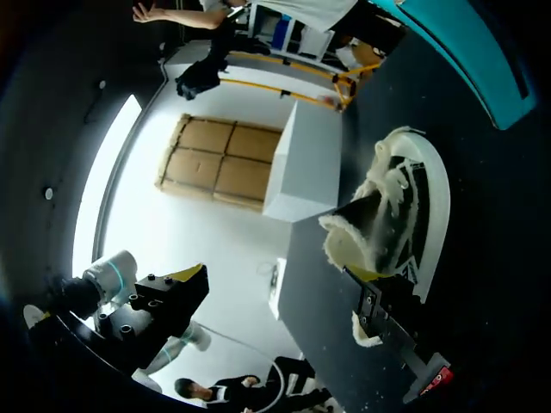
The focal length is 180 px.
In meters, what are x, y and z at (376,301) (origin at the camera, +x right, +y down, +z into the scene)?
(0.046, 0.044, 0.064)

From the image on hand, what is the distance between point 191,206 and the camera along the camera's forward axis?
60.00 inches

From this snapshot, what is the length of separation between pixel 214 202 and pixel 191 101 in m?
1.318

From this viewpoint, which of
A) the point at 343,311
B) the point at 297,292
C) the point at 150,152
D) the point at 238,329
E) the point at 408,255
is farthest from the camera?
the point at 150,152

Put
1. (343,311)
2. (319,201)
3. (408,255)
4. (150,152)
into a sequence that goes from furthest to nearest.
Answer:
(150,152) > (319,201) > (343,311) > (408,255)

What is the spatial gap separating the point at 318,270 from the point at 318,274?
0.049 feet

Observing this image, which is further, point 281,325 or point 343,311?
point 281,325

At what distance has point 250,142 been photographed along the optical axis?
5.205 ft

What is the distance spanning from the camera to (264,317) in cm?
141.7

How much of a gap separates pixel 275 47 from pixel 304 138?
1.971m

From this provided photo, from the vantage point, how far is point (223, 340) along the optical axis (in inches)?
51.34

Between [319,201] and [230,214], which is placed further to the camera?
[230,214]

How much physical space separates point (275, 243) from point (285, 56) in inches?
83.11

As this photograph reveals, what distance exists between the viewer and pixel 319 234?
18.78 inches

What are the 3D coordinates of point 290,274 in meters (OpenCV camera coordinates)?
(0.059, 0.265, 0.638)

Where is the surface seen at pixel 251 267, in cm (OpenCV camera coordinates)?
(-19.7, 54.7, 149.3)

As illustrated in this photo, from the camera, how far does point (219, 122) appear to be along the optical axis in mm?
1611

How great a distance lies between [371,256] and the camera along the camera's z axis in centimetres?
11.9

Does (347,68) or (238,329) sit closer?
(238,329)

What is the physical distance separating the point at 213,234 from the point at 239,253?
0.911 ft

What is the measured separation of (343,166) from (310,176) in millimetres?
91

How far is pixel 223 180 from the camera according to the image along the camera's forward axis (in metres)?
1.485

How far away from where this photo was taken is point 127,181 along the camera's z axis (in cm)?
146.0
